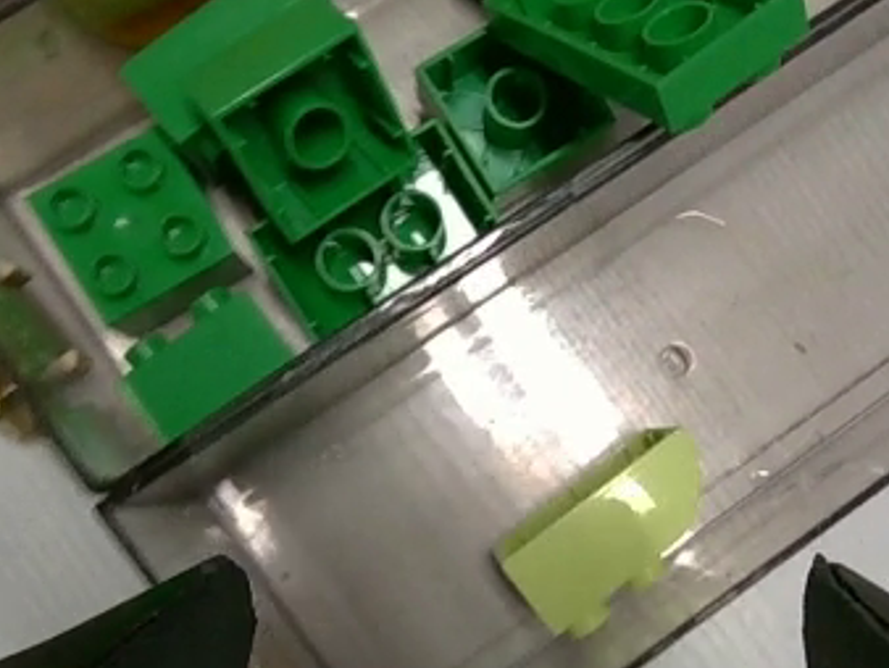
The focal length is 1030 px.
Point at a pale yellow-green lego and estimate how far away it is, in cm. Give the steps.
Position in the image: (606, 535)
Edges: (529, 602), (699, 460)
Apparent span = sqrt((699 - 529)^2 + (602 - 460)^2) = 222 px
Actual span ≈ 4.6 cm
Depth = focal length * actual span / apparent span = 1030 * 4.6 / 222 = 21.3 cm
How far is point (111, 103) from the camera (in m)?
0.22
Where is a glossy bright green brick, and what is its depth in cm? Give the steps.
Position in the image: (132, 224)
Edges: (95, 162), (184, 308)
Apparent span = sqrt((184 - 95)^2 + (308 - 162)^2) = 171 px
Actual span ≈ 3.4 cm
Depth = focal length * actual span / apparent span = 1030 * 3.4 / 171 = 20.5 cm
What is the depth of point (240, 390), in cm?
20.2
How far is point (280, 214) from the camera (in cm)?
19.9
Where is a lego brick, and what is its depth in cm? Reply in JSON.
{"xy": [658, 27], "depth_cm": 18.5}
